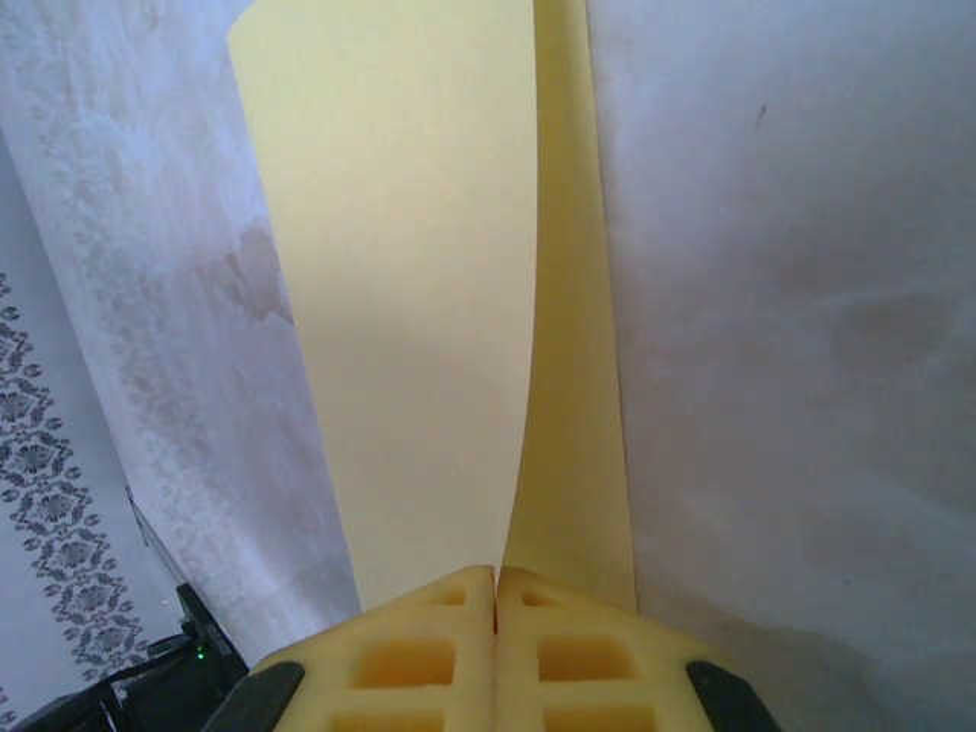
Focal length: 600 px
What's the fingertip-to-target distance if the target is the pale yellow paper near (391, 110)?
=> 0.080 m
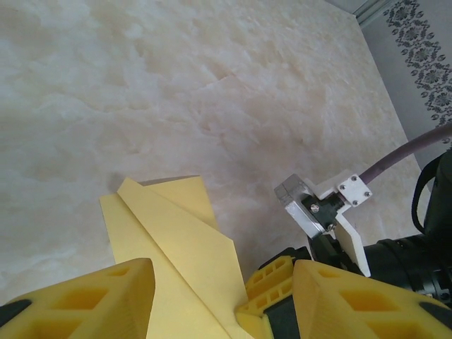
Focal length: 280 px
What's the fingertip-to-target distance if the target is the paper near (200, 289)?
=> 0.148 m
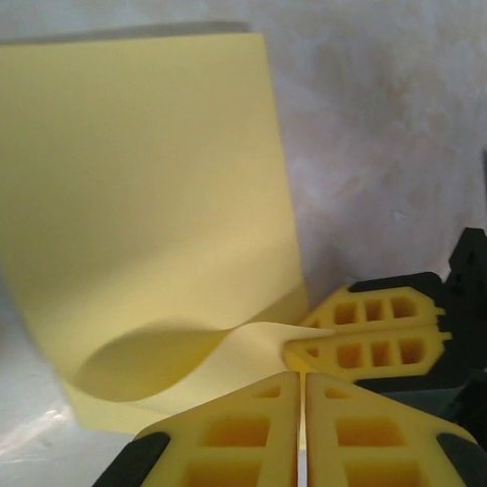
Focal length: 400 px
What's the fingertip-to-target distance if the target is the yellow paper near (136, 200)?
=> 0.077 m
